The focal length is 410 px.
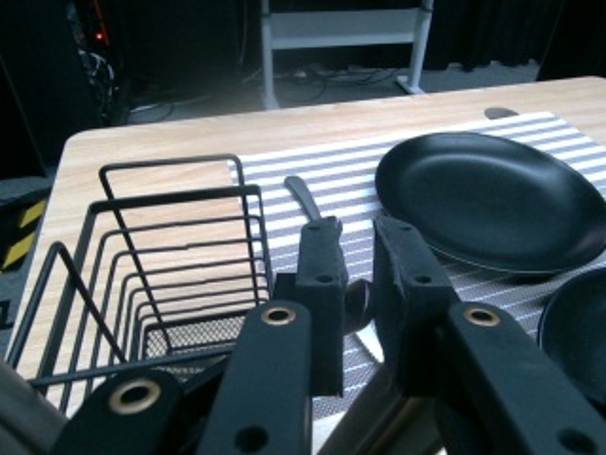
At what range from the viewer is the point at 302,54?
83.09 inches

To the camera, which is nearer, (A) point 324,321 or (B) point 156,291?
(A) point 324,321

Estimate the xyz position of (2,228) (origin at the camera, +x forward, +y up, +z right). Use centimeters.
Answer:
(121.0, -0.3, -86.6)

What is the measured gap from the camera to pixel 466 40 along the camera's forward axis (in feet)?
7.255

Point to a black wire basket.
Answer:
(171, 256)

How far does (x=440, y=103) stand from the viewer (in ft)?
1.878

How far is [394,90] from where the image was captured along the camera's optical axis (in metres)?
2.045

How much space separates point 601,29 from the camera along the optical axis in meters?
1.270

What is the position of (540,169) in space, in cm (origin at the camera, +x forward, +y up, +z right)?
(42.1, 6.1, 25.0)

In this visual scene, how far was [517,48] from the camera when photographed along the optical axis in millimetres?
2297

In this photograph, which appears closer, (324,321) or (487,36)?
(324,321)

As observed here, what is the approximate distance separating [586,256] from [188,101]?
185.8 centimetres

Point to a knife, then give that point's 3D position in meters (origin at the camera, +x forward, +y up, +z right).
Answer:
(303,194), at (0.406, 0.033, 0.001)

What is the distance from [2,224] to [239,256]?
119.8 cm

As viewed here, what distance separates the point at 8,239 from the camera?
3.863 feet

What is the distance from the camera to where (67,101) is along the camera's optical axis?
4.288ft

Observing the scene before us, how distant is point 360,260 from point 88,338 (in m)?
0.212

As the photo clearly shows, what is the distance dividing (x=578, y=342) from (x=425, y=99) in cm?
40.6

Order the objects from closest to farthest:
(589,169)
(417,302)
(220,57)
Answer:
(417,302) < (589,169) < (220,57)
